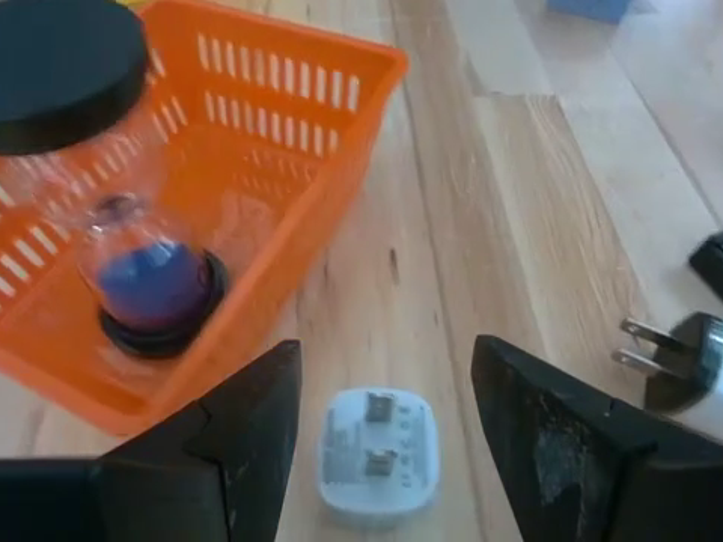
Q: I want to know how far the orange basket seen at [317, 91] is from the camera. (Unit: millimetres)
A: 196 mm
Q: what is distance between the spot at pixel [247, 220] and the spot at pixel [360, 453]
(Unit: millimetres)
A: 118 mm
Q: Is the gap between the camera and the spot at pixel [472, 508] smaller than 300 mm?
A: yes
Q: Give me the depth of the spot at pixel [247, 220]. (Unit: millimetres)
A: 202 mm
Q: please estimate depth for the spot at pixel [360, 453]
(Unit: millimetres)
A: 116 mm
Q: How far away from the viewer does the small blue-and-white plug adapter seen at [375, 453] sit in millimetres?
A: 115 mm
